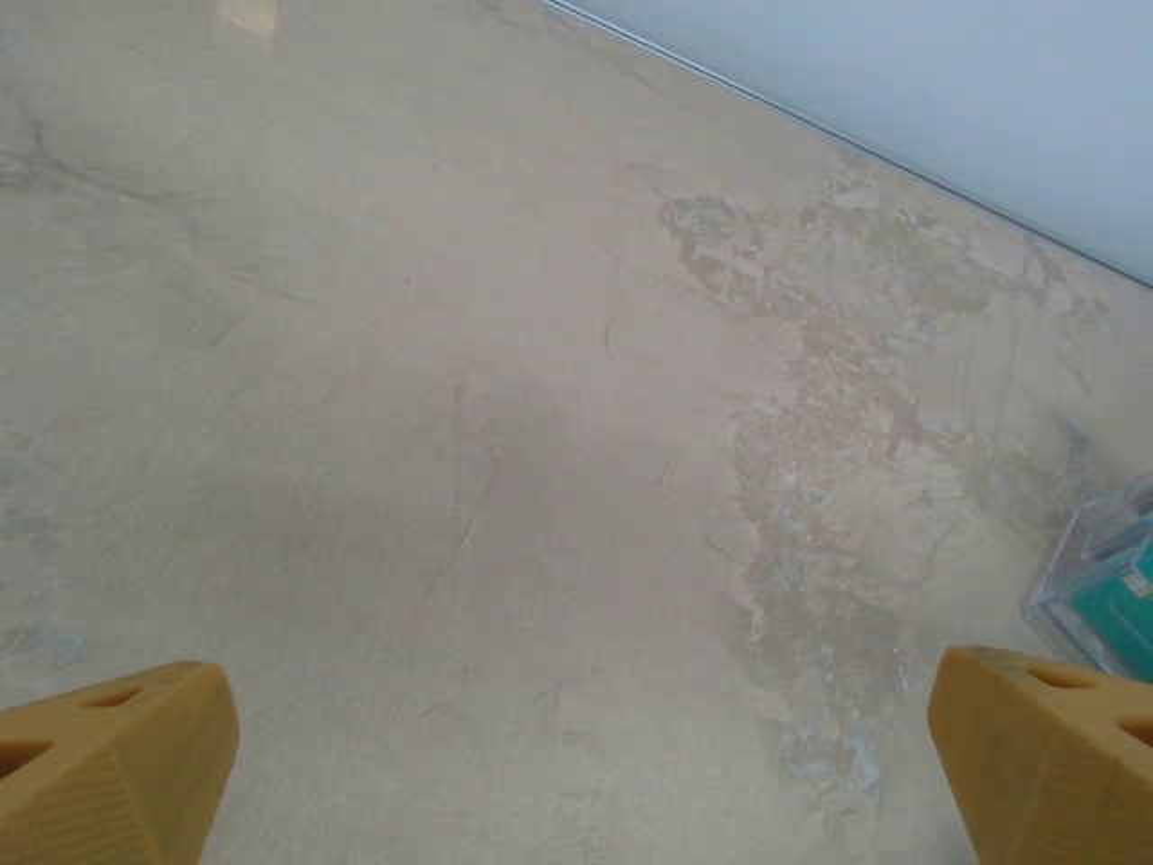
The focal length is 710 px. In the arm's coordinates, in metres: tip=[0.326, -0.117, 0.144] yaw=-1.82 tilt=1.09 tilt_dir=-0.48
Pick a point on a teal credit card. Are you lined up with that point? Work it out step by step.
Teal credit card: at (1114, 608)
Spot straight below the gripper: (385, 786)
Offset right in the picture ≈ 0.320 m
Offset up in the picture ≈ 0.089 m
Picture right, in the arm's axes = (cos(yaw), sin(yaw)) = (cos(-1.82), sin(-1.82)) = (-0.247, -0.969)
Picture up, in the arm's axes = (-sin(yaw), cos(yaw)) = (0.969, -0.247)
Move = offset right × picture right + offset up × picture up = 0.320 × (-0.247, -0.969) + 0.089 × (0.969, -0.247) = (0.007, -0.332) m
Target = tip + move = (0.326, -0.117) + (0.007, -0.332) = (0.333, -0.449) m
Distance to move = √(0.007² + (-0.332)²) = 0.332 m
Lined up (within 0.02 m)? 0.332 ≥ 0.02, so no
